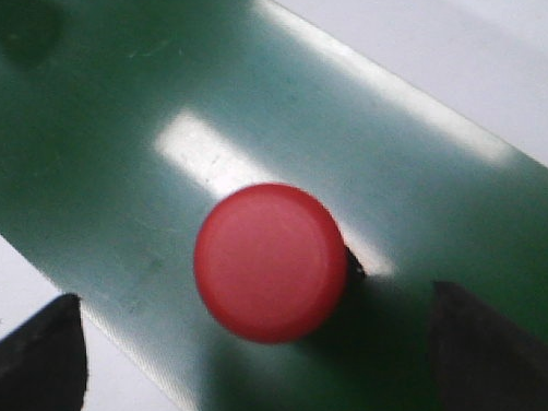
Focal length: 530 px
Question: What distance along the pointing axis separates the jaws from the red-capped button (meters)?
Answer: about 0.005m

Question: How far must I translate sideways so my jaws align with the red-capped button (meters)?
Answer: right 0.002m

